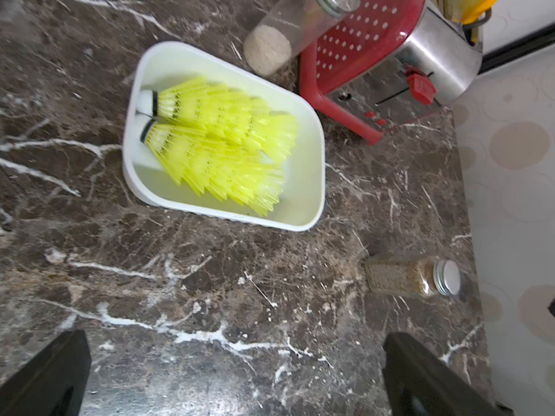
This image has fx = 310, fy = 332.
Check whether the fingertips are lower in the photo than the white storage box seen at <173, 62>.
Yes.

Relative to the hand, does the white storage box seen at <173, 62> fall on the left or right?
The side of the gripper that the white storage box seen at <173, 62> is on is the left.

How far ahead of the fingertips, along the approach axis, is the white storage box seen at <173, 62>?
Along where the gripper points, the separation between its tips and the white storage box seen at <173, 62> is 0.280 m.

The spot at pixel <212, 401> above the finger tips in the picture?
No.

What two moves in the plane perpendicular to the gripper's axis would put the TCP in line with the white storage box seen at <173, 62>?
To center the white storage box seen at <173, 62> on the tool axis, the gripper moves 0.065 m left and 0.037 m up.

